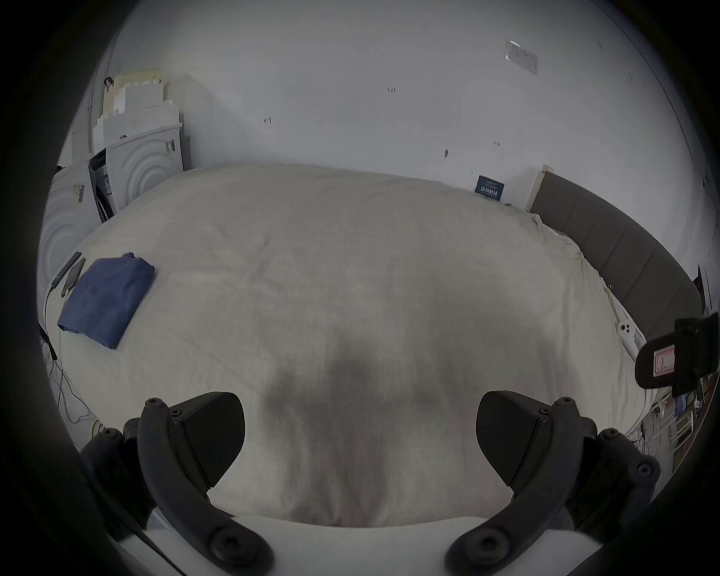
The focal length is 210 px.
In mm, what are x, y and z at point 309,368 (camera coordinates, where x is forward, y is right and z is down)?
(197, -51, 79)

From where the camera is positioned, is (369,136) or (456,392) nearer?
(456,392)

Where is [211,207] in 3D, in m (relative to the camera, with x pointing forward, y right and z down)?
(0.444, -0.394, -0.214)

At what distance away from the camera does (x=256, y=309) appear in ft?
0.783

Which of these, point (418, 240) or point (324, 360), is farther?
point (418, 240)

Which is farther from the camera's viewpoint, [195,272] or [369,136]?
[369,136]

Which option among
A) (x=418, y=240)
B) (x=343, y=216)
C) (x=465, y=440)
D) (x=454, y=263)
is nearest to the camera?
(x=465, y=440)

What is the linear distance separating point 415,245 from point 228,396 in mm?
391

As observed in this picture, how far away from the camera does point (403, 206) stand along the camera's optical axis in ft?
1.830

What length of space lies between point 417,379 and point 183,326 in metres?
0.279

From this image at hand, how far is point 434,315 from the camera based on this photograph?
274 mm

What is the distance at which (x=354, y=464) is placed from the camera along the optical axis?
136 millimetres

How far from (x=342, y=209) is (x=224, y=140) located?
3.717 feet

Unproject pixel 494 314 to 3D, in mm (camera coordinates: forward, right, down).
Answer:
(289, 209, 41)

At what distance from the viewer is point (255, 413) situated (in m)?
0.153

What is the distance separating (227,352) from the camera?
0.190 m

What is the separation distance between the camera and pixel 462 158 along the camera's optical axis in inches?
35.85

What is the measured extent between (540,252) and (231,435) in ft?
2.534

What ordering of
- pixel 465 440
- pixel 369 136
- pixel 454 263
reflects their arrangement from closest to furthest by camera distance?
pixel 465 440 → pixel 454 263 → pixel 369 136

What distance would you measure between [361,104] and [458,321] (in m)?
1.094

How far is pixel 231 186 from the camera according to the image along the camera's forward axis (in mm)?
582

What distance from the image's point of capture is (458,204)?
2.260ft
